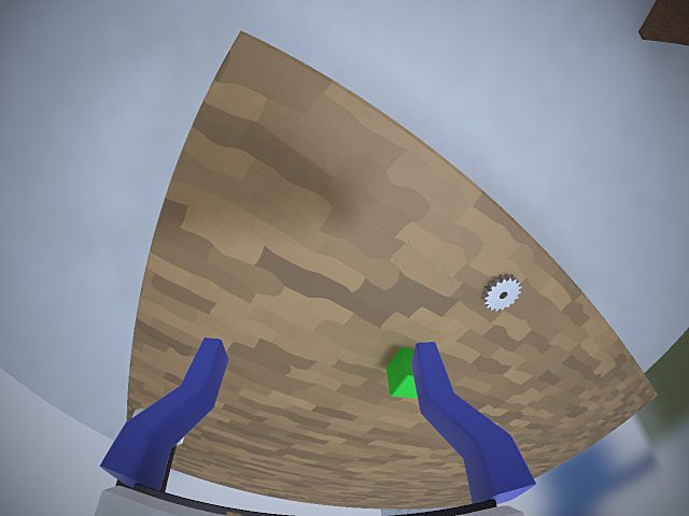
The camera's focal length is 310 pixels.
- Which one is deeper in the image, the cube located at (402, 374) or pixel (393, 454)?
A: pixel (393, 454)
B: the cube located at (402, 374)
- A
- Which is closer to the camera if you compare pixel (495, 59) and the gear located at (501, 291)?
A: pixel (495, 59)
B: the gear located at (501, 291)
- B
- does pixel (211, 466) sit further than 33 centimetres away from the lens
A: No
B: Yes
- B
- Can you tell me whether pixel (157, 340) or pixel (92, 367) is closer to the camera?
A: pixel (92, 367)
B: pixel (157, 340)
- B
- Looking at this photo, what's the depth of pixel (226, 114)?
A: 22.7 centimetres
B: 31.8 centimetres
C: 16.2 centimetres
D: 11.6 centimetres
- C
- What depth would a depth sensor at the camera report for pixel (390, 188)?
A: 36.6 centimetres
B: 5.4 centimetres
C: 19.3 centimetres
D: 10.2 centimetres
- C
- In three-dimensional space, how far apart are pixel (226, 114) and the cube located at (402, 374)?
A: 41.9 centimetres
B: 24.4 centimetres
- B
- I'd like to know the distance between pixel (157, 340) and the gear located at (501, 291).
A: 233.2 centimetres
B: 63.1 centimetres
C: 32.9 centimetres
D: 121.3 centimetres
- C
